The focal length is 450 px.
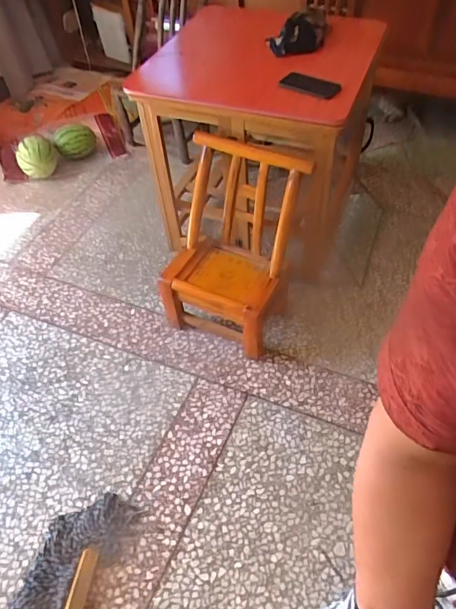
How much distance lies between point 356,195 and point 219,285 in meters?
0.833

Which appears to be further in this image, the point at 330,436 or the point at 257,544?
the point at 330,436

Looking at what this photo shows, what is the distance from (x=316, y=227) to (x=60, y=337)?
92.2cm

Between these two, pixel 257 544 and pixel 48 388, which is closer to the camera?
pixel 257 544

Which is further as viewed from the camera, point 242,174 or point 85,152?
point 85,152

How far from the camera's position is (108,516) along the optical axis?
43.60 inches

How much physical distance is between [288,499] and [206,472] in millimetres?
227

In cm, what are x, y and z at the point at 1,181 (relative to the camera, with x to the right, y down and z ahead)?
(-102.7, -55.6, 211.8)

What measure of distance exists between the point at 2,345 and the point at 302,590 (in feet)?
3.845

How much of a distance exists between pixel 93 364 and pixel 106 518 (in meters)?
0.507

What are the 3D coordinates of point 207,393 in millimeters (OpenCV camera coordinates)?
(-61, 270, 1368)

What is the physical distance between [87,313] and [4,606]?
867 millimetres

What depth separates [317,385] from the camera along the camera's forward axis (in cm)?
135.2

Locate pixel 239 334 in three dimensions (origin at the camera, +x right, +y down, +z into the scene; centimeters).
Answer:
(3.6, 9.5, 143.3)

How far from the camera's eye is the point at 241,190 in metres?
1.322

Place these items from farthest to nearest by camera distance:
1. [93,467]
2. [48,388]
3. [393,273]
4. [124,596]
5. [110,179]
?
[110,179] → [393,273] → [48,388] → [93,467] → [124,596]

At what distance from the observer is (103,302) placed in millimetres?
1628

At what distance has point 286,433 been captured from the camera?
1.269 m

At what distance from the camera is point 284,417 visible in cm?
130.0

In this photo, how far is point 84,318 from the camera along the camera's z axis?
5.196ft

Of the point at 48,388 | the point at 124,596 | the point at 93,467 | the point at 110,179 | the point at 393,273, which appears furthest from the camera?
the point at 110,179

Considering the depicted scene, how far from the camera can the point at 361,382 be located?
4.443 feet

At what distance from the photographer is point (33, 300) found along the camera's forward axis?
164.6 cm
